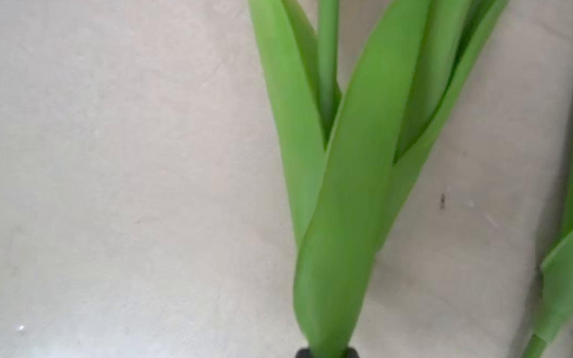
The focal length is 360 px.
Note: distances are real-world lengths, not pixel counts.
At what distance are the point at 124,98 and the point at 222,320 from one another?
75 millimetres

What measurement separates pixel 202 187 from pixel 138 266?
0.032m

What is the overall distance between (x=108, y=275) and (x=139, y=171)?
33 mm

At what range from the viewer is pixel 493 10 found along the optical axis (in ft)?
0.334

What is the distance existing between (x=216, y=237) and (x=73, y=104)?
0.199ft

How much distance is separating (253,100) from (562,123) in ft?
0.339

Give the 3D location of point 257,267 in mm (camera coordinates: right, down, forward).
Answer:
(-9, 27, 124)

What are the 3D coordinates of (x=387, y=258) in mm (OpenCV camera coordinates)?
(34, 24, 119)

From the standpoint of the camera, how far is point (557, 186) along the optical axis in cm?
11.3

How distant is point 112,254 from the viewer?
5.02 inches

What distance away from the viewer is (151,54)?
0.123 metres

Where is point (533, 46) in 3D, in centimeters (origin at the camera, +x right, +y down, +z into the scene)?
(8.2, -4.1, 11.2)

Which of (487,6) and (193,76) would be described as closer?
(487,6)

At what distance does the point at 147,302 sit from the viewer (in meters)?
0.127

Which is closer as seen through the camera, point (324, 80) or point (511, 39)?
point (324, 80)

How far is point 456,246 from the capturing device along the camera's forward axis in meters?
0.117

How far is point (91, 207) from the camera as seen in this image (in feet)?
0.418

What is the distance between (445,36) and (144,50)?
0.305ft

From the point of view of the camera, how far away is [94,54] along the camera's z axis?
125 millimetres

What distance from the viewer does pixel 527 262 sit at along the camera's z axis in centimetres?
11.6

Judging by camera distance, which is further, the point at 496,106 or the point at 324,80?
the point at 496,106
